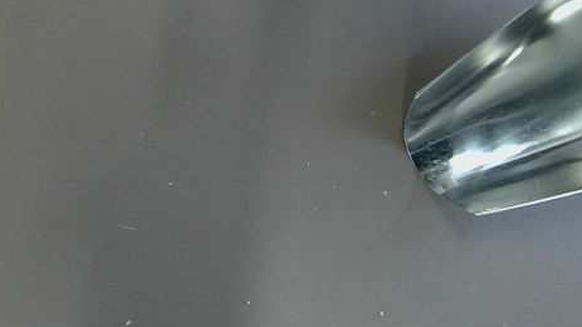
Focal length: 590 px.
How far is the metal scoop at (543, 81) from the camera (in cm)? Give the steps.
True span ≈ 9.5 cm
Edge pixels: (527, 9), (570, 194)
Apparent span = √((570 − 527)² + (194 − 9)²) = 190 px
Distance = focal length × true span ÷ apparent span = 590 × 9.5 ÷ 190 = 29.5 cm
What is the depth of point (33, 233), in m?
0.31
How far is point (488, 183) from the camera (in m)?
0.30
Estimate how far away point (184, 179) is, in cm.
31.1
